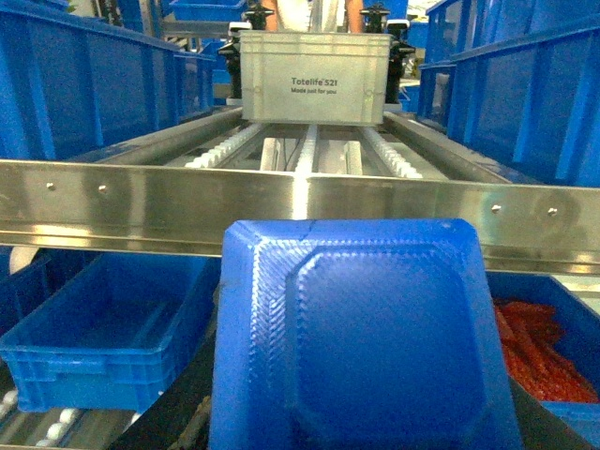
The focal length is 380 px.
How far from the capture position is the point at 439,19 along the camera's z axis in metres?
1.02

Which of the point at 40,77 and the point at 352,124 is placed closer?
the point at 40,77

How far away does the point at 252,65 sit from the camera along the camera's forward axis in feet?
3.14

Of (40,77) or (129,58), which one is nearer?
(40,77)

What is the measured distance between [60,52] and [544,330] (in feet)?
3.64

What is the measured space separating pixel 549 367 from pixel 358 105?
0.76 metres

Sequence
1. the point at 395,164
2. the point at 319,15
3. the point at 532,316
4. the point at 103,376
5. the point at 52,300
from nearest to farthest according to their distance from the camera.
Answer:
the point at 395,164, the point at 103,376, the point at 52,300, the point at 532,316, the point at 319,15

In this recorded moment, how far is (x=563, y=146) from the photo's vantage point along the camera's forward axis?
394 millimetres

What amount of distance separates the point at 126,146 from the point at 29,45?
14.7cm

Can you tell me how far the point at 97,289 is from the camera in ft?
3.35

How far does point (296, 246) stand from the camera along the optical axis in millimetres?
63

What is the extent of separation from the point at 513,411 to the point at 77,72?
1.845ft

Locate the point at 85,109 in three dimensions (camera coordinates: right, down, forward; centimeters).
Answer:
(-28.8, -16.3, 48.7)

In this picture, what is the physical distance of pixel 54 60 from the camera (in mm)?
424

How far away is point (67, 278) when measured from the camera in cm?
113.4

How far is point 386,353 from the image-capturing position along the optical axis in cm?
6.2

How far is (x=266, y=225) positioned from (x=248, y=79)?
1.00 metres

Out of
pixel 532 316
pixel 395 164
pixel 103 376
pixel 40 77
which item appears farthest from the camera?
pixel 532 316

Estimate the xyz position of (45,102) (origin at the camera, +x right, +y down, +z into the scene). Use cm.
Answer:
(-28.3, -14.3, 40.6)

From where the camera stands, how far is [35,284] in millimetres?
1004

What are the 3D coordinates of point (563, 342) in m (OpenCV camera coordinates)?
(0.638, 0.270, 0.940)

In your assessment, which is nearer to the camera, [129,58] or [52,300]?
[129,58]
